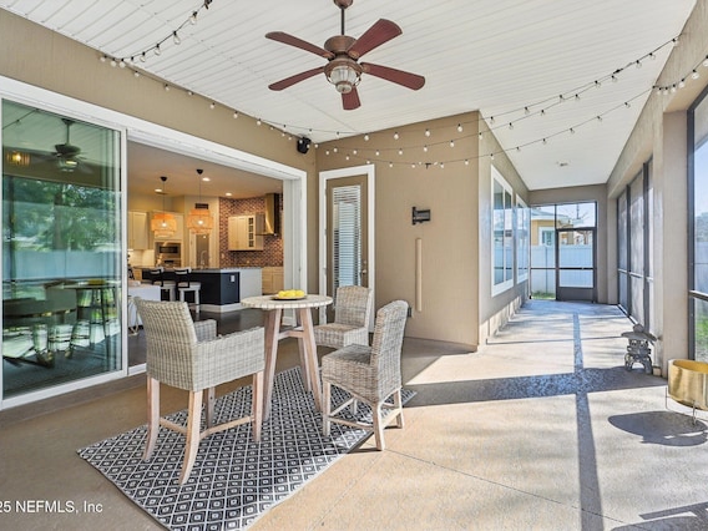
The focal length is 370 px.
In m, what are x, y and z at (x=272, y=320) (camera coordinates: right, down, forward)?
(-0.61, 0.42, 2.82)

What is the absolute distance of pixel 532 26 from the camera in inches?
114

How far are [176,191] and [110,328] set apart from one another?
6937mm

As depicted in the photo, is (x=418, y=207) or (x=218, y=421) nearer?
(x=218, y=421)

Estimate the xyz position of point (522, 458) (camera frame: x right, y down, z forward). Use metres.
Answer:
(1.02, 1.16, 2.21)

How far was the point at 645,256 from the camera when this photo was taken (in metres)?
5.40

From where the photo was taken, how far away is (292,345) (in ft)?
16.6

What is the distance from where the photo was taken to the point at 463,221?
4.74 meters

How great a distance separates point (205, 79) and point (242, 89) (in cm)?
38

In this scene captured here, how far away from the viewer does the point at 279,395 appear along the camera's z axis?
3250mm

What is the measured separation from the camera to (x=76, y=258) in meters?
3.24

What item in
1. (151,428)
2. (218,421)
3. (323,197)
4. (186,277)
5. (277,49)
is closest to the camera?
(151,428)

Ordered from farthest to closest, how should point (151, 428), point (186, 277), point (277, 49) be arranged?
point (186, 277), point (277, 49), point (151, 428)

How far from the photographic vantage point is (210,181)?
835 cm

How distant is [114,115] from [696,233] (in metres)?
5.36

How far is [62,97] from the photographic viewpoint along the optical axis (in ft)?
10.1

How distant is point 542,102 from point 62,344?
545 cm

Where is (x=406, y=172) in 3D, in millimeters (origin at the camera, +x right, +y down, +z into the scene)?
(743, -1296, 5165)

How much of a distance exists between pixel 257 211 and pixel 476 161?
6.86 metres

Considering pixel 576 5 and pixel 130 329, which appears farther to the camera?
pixel 130 329

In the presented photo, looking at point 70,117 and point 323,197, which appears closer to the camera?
point 70,117

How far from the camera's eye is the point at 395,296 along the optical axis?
528 cm

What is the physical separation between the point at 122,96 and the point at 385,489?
12.8ft
